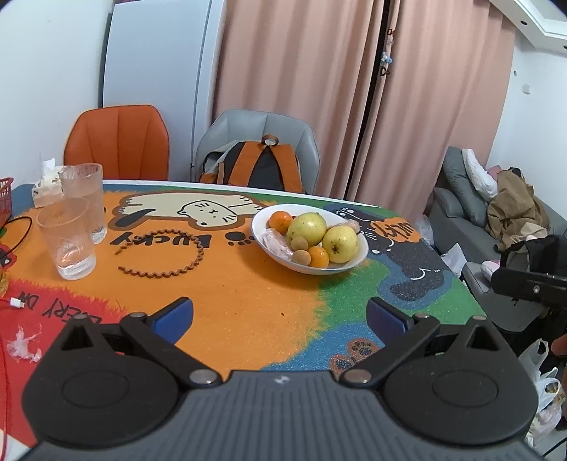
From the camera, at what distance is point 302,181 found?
3.147 feet

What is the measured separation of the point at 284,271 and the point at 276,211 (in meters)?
0.122

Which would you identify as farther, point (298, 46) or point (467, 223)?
point (467, 223)

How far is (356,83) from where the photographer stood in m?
1.449

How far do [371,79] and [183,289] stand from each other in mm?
1725

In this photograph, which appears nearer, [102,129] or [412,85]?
[102,129]

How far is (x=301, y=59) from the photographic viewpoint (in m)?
1.353

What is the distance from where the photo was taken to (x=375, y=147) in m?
1.687

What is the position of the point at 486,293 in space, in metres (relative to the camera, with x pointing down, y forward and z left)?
(0.258, 0.890, -0.917)

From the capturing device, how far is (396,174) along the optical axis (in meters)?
1.836

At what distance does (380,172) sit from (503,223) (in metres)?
1.126

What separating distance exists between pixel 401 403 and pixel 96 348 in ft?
0.281

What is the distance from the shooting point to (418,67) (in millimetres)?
1384

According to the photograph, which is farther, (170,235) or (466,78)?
(466,78)

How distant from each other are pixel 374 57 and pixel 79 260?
1798 millimetres

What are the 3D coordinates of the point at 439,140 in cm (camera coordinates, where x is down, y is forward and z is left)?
(-76.6, 173.7, -127.5)

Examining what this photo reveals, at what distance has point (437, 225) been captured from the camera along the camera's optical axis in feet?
6.252

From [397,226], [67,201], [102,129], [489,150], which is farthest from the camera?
[489,150]

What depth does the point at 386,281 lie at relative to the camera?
430 millimetres

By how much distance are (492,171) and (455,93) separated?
839 mm

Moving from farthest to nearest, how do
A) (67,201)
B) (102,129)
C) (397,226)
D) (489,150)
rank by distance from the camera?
(489,150) → (102,129) → (397,226) → (67,201)

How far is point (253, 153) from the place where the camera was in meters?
0.906

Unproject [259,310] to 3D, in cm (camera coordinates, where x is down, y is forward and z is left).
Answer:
(9.7, 33.4, 2.7)
